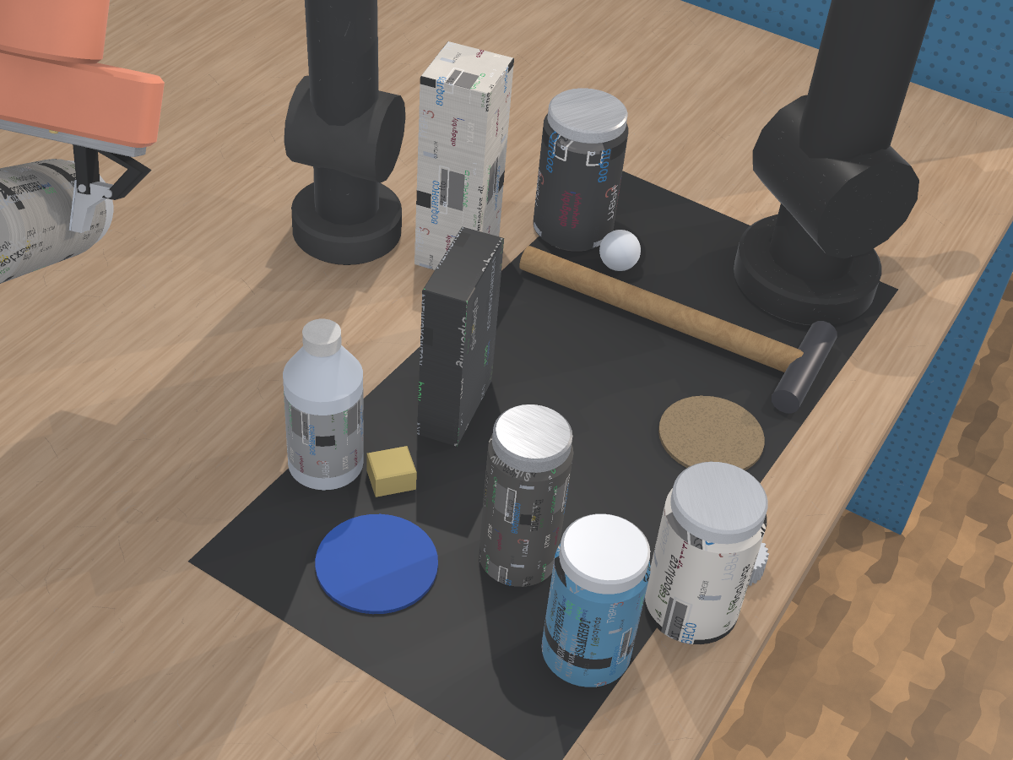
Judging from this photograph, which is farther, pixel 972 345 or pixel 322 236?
pixel 972 345

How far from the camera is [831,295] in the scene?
1.334 metres

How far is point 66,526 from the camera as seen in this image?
43.86 inches

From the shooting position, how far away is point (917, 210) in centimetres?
150.4

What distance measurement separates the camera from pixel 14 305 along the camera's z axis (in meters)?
1.296

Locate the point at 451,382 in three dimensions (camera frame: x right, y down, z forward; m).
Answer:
(-0.046, 0.002, 1.154)

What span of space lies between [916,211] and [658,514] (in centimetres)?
54.9

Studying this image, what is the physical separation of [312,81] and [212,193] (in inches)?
9.16

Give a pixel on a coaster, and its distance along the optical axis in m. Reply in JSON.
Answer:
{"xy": [711, 432], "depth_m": 1.234}

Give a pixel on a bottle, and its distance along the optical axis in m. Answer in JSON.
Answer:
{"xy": [323, 409], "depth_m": 1.093}

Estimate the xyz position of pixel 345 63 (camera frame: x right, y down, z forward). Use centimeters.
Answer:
(-14.3, -28.1, 122.9)

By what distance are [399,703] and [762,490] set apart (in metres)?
0.308

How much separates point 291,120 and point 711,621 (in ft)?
1.973

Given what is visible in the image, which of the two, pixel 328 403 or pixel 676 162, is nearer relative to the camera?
pixel 328 403

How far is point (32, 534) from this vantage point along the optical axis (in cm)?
110.6

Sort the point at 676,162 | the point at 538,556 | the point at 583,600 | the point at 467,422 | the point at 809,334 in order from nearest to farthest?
the point at 583,600 → the point at 538,556 → the point at 467,422 → the point at 809,334 → the point at 676,162

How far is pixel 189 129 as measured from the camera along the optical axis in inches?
59.71

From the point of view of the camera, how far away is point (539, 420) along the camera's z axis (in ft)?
3.361

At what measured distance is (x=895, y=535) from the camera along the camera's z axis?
213.8 centimetres
